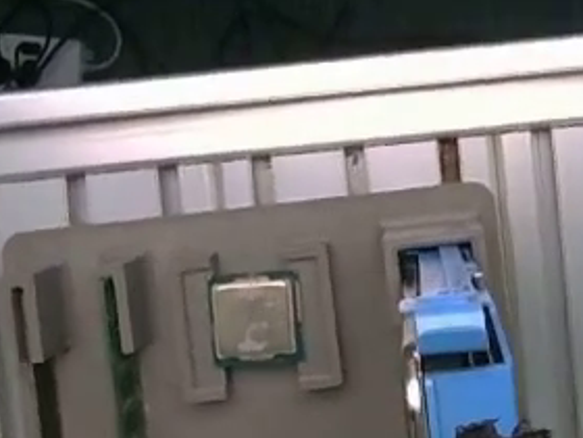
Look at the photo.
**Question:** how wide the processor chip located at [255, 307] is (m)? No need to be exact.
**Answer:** 0.03m

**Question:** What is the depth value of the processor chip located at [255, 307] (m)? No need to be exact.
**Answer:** 0.33m

